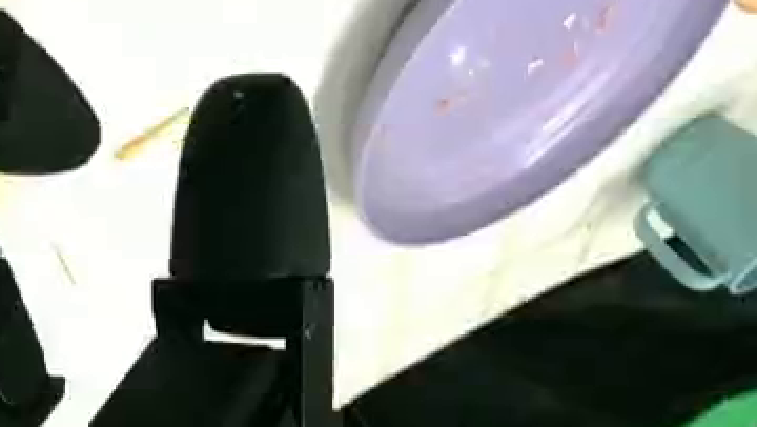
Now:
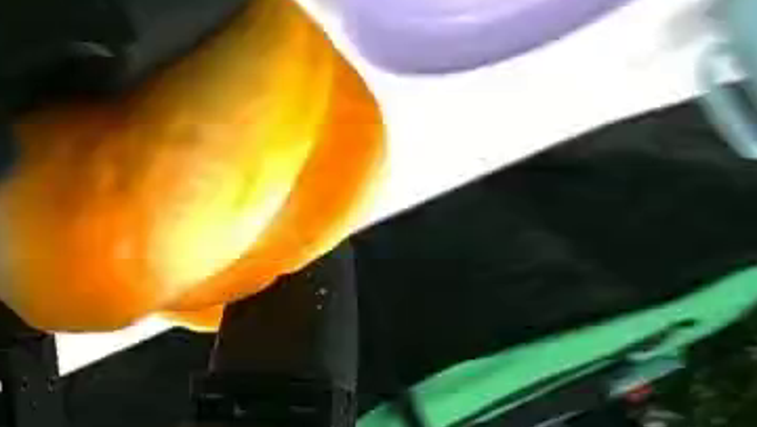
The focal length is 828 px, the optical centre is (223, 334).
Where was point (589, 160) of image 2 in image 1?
[566, 318]
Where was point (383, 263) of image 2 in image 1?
[394, 426]
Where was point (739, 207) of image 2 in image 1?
[707, 346]
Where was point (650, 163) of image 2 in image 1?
[620, 315]
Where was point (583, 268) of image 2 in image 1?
[577, 413]
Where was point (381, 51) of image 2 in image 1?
[386, 228]
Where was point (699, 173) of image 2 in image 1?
[665, 320]
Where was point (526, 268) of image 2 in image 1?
[526, 418]
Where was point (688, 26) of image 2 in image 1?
[620, 190]
